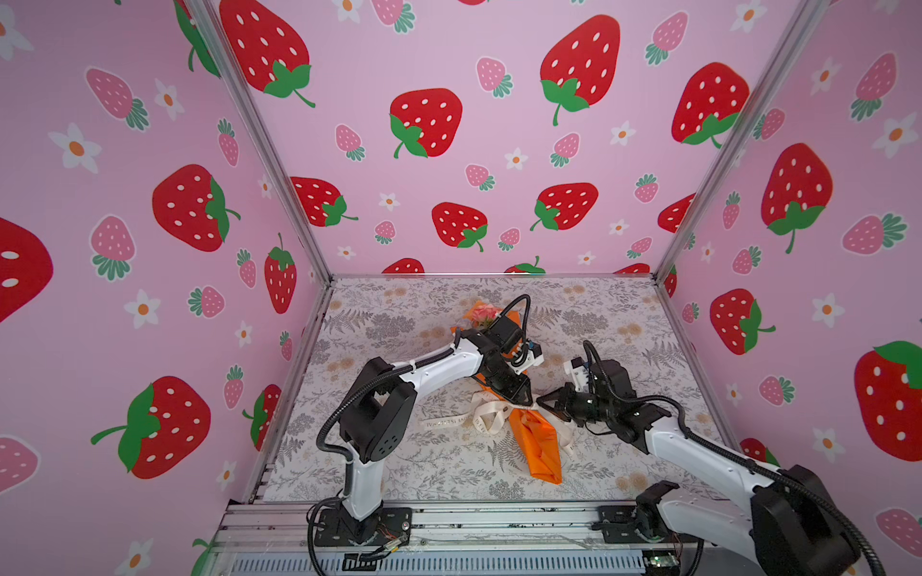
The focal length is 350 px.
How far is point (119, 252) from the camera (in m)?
0.547
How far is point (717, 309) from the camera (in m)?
0.978
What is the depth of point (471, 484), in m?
0.814
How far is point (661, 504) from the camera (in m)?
0.634
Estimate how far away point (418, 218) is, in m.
1.106
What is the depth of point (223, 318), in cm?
75.8
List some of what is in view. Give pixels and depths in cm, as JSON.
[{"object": "aluminium base rail frame", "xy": [256, 538], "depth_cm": 74.3}]
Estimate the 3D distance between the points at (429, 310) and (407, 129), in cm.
52.7
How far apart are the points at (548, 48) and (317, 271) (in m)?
0.953
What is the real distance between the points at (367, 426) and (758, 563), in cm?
54.5
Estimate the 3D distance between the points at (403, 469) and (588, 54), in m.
1.035
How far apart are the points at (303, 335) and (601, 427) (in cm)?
93.5
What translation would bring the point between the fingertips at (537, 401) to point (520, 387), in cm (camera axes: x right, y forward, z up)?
-4.8, -6.9, 4.9
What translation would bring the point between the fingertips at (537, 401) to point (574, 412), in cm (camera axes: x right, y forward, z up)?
6.3, -8.8, 0.1
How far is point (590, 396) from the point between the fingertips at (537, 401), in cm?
13.9
